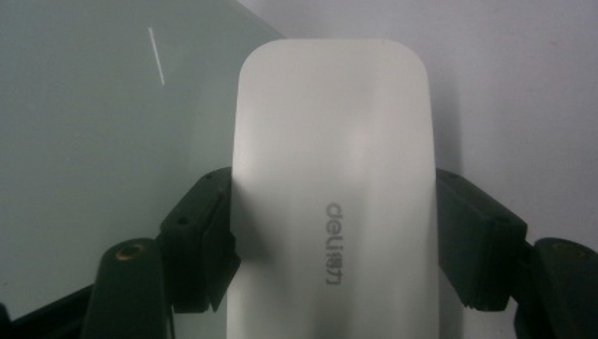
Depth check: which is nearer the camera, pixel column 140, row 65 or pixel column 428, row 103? Pixel column 428, row 103
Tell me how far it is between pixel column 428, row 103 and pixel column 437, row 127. 4.9cm
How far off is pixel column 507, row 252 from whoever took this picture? 6.5cm
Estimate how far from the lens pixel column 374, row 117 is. 8.6cm
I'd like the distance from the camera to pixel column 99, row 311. 5.0cm
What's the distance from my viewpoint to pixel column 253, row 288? 8.0cm
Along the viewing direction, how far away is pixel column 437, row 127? 13.1cm
